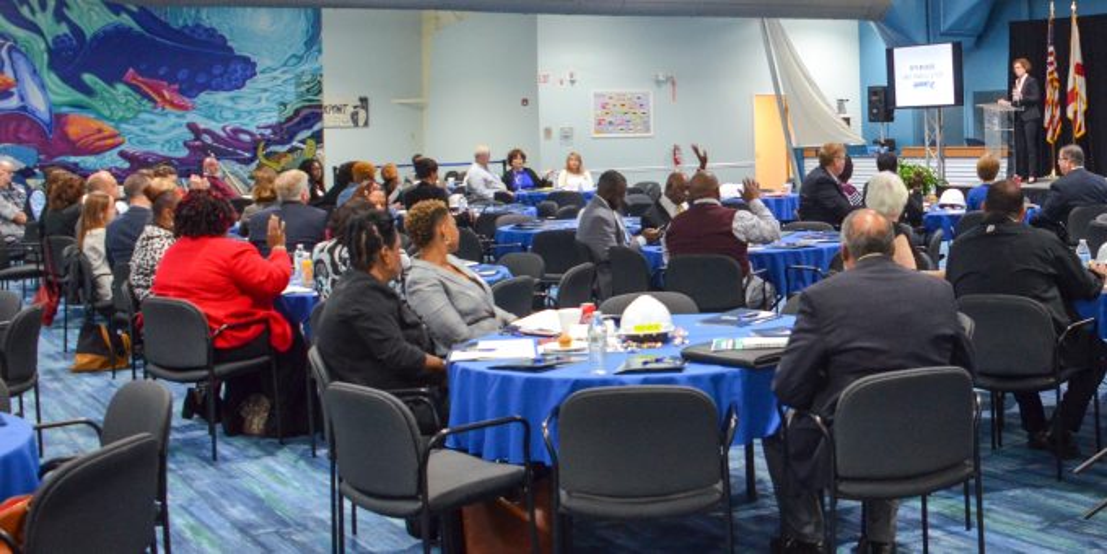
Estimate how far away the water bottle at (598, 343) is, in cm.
443.6
